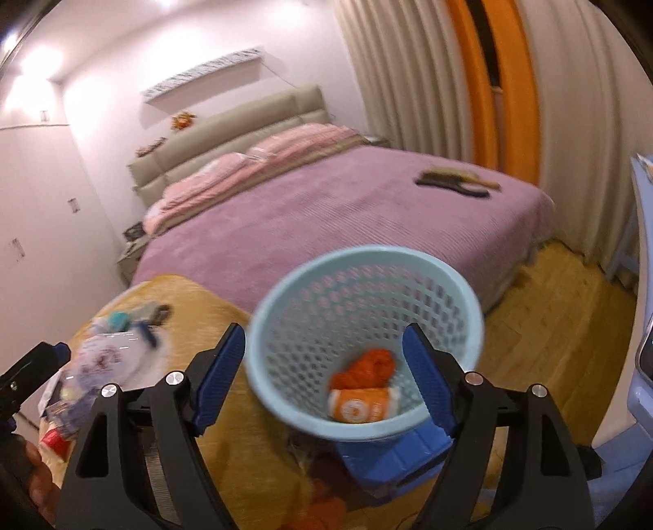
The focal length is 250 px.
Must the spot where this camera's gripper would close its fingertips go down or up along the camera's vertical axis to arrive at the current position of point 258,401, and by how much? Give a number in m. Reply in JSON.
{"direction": "down", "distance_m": 0.115}

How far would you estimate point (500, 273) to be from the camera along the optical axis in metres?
0.735

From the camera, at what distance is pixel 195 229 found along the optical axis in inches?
48.93

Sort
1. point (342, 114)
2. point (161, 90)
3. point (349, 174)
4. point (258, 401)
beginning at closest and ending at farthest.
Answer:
point (258, 401) < point (349, 174) < point (161, 90) < point (342, 114)

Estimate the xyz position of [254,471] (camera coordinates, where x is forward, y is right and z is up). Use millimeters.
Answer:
(178, -72, -203)

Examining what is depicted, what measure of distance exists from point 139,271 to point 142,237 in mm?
1213

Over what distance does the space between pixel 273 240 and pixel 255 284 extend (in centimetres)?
23.5

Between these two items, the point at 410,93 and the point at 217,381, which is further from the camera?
the point at 410,93

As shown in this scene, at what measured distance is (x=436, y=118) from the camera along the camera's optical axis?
1.560m

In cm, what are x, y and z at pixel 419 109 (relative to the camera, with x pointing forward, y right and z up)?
(165.4, 75.0, 127.1)

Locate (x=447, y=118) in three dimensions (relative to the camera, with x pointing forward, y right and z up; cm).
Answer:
(144.6, 87.9, 106.7)

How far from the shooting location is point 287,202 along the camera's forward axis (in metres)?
1.132

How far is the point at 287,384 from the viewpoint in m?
0.299

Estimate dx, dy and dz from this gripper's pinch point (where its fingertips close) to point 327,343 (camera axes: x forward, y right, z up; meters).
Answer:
(0.305, 0.000, -0.103)

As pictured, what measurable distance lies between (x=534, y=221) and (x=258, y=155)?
1683 mm

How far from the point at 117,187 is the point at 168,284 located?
7.612ft

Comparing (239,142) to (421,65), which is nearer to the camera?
(421,65)

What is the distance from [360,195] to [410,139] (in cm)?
142.8

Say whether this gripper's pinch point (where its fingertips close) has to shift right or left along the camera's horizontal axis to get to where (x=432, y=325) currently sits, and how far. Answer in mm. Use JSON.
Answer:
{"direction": "right", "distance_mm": 160}

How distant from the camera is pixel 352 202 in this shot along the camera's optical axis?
0.948 m

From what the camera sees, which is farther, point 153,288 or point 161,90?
point 161,90

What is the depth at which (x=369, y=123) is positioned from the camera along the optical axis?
2426 mm

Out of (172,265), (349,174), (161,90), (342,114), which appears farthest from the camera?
(342,114)

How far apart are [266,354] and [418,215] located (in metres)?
0.650

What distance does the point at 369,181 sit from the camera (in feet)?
3.577

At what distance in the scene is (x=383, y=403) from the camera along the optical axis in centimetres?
37.9

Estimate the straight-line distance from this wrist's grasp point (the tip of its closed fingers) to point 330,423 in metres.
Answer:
0.115
